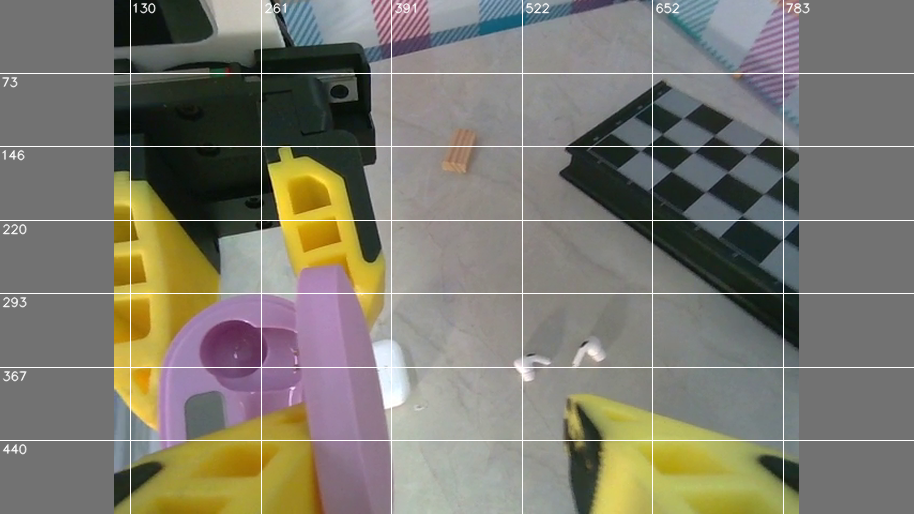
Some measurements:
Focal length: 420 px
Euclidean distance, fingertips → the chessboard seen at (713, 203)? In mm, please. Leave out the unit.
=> 422
